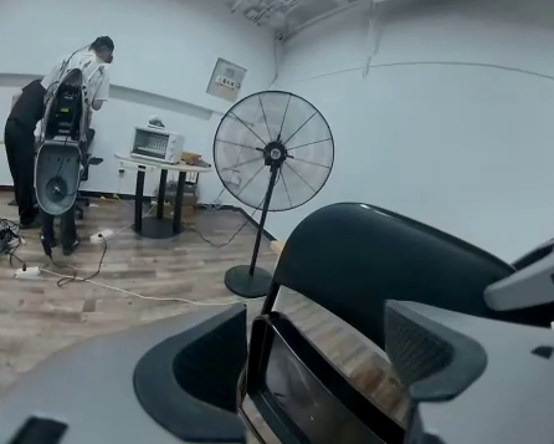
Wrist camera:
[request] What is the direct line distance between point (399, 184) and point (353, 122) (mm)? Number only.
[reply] 781
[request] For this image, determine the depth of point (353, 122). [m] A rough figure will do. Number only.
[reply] 1.55
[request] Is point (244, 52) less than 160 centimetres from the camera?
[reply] No.
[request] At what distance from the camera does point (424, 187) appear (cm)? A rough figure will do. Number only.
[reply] 106
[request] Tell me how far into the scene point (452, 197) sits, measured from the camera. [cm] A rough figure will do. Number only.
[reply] 90
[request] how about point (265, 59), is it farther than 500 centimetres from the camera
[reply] No.
